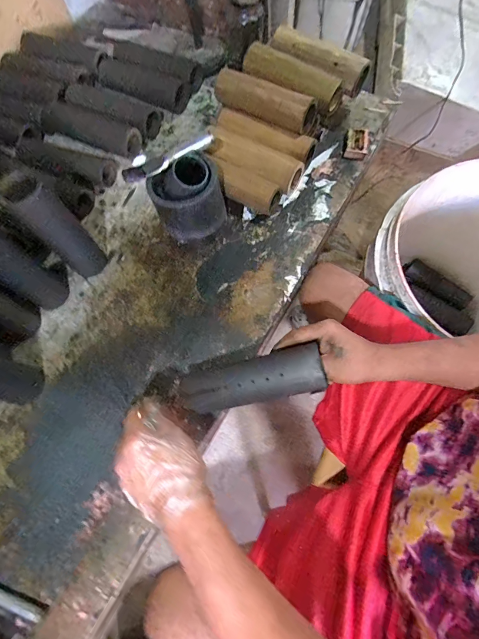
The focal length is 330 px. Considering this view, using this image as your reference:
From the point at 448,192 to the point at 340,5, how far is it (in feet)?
1.623

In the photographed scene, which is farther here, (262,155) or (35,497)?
(262,155)

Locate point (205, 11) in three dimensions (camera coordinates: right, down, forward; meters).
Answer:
(-0.066, -0.592, 0.637)

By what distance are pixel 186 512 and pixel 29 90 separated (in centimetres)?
78.6

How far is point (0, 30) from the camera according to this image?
648mm

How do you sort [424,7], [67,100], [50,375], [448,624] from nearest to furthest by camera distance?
1. [448,624]
2. [50,375]
3. [67,100]
4. [424,7]

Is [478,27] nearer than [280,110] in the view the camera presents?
No

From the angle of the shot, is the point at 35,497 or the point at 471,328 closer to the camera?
the point at 35,497

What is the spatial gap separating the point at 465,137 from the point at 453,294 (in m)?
0.444

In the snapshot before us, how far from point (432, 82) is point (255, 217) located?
0.627m

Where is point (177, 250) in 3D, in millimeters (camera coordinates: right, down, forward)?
(-102, -114, 547)

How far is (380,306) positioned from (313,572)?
382 millimetres

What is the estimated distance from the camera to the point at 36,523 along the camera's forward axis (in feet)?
1.355

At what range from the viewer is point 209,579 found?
0.280 m

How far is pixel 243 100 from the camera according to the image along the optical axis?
0.556 metres

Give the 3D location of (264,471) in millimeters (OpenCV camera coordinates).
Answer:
(68, 412, 902)

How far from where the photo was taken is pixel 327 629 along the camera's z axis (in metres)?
0.392

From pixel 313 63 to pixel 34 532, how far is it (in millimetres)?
795

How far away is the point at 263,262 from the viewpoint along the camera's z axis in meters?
0.530

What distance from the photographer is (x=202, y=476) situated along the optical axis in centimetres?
33.1

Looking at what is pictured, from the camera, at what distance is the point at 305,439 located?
0.929 m

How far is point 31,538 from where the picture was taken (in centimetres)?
40.7

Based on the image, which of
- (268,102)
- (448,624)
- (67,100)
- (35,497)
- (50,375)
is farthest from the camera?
(67,100)
